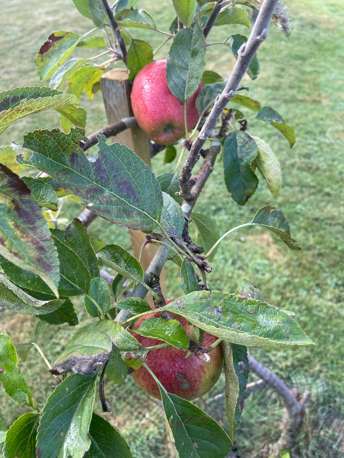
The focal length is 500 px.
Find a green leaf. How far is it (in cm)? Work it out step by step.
Pixel: (239, 319)
Opposite edges: (161, 309), (311, 340)
Size in the image = sqrt((311 - 161)^2 + (340 - 309)^2) = 153 px
True size ≈ 9.1 cm
Distance from the camera = focal length * true size / size in the image = 500 * 9.1 / 153 = 29.7 cm
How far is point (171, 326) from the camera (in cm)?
31.8
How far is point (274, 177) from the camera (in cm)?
49.8
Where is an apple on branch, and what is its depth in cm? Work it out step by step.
Pixel: (161, 106)
Opposite edges: (142, 68), (177, 139)
Size in the image = sqrt((177 - 142)^2 + (139 - 68)^2) = 79 px
True size ≈ 8.4 cm
Distance from the camera = focal length * true size / size in the image = 500 * 8.4 / 79 = 53.2 cm
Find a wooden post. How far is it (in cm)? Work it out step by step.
Pixel: (130, 140)
Opposite edges: (115, 68), (152, 303)
Size in the image = sqrt((152 - 115)^2 + (303 - 68)^2) = 238 px
True size ≈ 28.7 cm
Distance from the camera = focal length * true size / size in the image = 500 * 28.7 / 238 = 60.3 cm
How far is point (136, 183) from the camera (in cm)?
34.0
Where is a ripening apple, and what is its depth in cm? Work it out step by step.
Pixel: (177, 366)
Opposite edges: (146, 358), (219, 375)
Size in the image = sqrt((219 - 146)^2 + (375 - 358)^2) = 75 px
True size ≈ 5.5 cm
Distance from the camera = focal length * true size / size in the image = 500 * 5.5 / 75 = 36.7 cm
